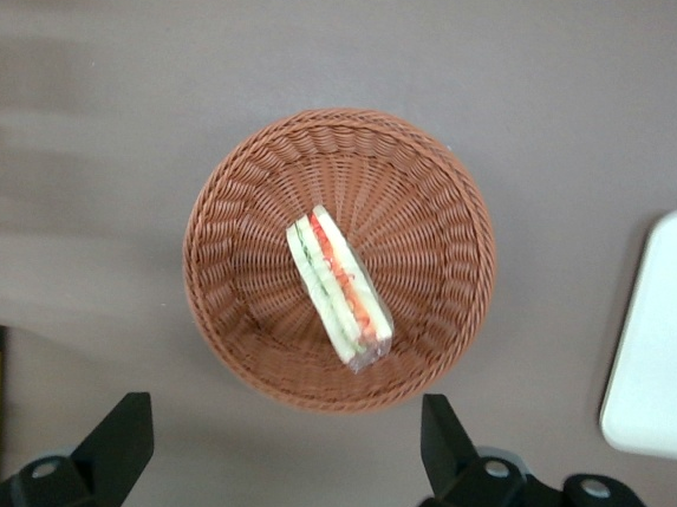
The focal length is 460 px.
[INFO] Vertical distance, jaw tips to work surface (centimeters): 32.5
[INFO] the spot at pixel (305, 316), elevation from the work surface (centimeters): 1.6
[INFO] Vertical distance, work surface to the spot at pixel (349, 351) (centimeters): 12.9
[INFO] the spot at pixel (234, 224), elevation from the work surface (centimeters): 1.6
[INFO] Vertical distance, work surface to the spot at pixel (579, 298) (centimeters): 0.0
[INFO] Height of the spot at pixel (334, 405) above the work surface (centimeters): 5.5
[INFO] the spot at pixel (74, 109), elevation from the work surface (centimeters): 0.0
